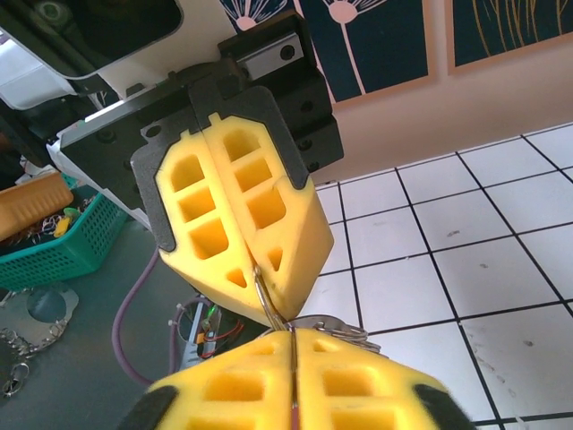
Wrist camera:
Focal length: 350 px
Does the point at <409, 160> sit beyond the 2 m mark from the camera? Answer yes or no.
no

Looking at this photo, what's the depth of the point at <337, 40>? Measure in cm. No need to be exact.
56 cm

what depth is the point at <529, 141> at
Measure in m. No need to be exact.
0.54 m

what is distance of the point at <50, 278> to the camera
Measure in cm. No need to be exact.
65 cm

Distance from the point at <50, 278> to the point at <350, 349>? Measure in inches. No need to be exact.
29 in

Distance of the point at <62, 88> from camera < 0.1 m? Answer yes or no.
no

